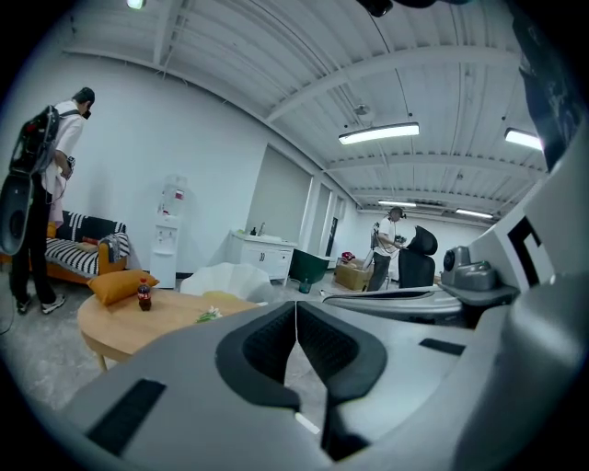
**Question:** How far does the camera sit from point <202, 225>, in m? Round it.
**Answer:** Looks like 1.7 meters.

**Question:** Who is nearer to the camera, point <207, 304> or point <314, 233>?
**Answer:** Point <207, 304> is nearer the lens.

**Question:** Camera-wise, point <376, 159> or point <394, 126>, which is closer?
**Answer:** Point <394, 126> sits closer.

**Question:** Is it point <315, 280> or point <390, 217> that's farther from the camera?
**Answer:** Point <315, 280>, it's more distant.

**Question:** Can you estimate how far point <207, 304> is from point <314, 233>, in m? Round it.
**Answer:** approx 3.2 meters

